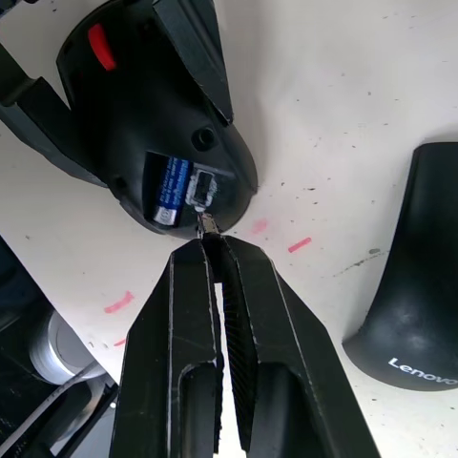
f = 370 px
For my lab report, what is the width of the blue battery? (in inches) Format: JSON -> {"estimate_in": 0.4}
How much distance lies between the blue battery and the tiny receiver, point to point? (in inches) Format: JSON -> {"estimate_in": 1.4}
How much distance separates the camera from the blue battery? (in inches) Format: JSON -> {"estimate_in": 6.0}
